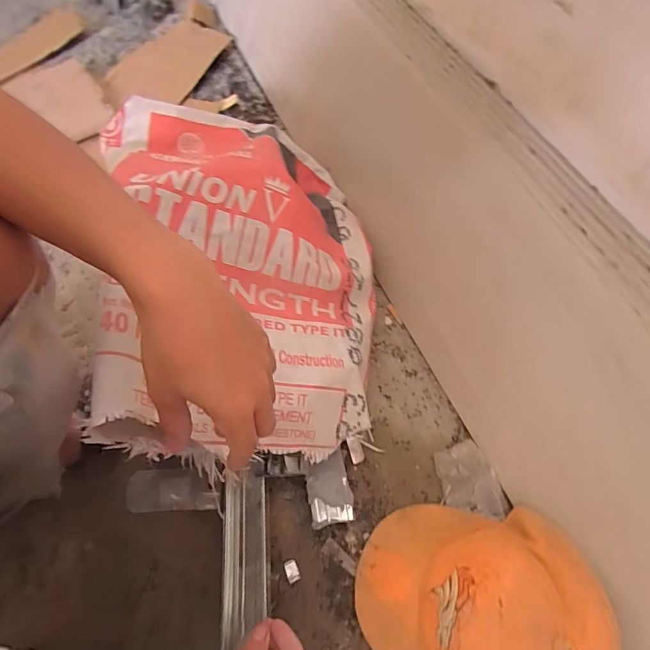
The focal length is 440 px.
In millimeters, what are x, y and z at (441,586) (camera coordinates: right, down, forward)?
(119, 266, 444)

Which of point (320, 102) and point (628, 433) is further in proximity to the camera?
point (320, 102)

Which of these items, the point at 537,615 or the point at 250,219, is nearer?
the point at 537,615

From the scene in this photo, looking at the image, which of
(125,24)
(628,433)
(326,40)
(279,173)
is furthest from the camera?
(125,24)

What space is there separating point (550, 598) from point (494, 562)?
0.053m

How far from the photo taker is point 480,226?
528 millimetres

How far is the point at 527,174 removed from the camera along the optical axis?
1.473ft

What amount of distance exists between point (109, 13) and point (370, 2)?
82.0cm

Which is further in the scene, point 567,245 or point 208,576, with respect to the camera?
point 208,576

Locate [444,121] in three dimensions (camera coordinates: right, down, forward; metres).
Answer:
(0.155, -0.264, 0.564)

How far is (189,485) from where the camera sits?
548 mm

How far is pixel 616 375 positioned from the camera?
0.396 meters

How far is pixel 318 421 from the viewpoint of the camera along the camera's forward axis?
0.494m

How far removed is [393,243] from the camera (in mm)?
689

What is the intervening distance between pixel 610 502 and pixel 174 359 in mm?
429

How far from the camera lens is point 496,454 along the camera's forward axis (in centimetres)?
53.2

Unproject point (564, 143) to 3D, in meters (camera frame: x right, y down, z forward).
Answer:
(0.242, -0.183, 0.440)

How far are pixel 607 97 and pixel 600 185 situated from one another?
0.080 meters

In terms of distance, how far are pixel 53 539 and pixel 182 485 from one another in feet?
0.565

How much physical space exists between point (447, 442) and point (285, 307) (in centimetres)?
27.0

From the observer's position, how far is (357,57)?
2.302 feet

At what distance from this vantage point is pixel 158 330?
24.5 centimetres

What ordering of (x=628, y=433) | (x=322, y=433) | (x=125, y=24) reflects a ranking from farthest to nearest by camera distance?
(x=125, y=24)
(x=322, y=433)
(x=628, y=433)
